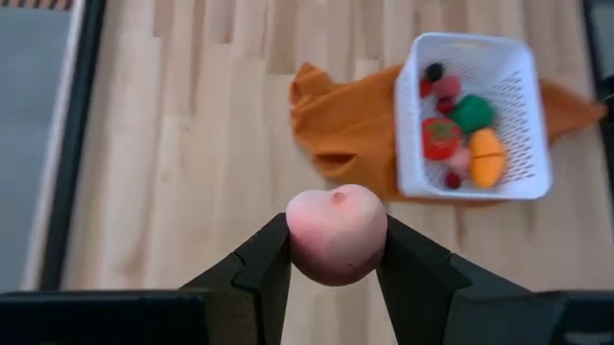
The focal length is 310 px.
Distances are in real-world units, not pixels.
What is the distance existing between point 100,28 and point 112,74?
74 millimetres

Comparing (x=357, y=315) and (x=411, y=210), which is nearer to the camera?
(x=357, y=315)

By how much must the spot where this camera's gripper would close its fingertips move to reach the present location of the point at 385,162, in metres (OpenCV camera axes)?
(0.090, -0.036, 0.297)

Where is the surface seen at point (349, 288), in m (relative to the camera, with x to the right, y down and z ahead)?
(0.052, 0.145, 0.396)

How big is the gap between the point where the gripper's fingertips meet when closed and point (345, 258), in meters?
0.022

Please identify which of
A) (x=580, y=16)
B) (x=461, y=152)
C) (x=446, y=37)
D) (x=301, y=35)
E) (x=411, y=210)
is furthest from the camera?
(x=580, y=16)

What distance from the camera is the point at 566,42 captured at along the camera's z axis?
1.582 ft

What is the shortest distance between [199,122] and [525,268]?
484 millimetres

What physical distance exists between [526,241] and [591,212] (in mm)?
109

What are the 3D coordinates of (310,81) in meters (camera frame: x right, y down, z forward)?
(0.002, -0.128, 0.426)

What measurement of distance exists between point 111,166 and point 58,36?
1400mm

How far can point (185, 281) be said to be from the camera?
1.267 feet

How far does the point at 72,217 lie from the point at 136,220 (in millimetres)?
80

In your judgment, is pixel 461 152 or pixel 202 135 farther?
pixel 202 135

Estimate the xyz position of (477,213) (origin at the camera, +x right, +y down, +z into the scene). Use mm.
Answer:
(231, 52, 423)

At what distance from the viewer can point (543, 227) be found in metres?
0.425

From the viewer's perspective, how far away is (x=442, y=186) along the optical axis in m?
0.414

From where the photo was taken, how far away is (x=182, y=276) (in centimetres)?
38.7

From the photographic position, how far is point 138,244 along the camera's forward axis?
390mm

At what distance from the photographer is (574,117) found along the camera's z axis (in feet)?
1.385

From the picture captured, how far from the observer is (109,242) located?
388 millimetres

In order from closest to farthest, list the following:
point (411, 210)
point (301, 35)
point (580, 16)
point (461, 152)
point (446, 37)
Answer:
1. point (446, 37)
2. point (461, 152)
3. point (411, 210)
4. point (301, 35)
5. point (580, 16)

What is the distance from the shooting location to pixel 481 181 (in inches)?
15.50

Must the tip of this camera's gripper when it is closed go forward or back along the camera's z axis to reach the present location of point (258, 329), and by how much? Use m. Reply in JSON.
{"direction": "back", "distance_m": 0.049}

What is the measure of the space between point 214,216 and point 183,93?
6.97 inches

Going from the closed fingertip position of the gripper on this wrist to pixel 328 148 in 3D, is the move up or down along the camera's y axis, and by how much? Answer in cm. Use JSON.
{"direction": "up", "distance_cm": 5.3}

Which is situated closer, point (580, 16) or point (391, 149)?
point (391, 149)
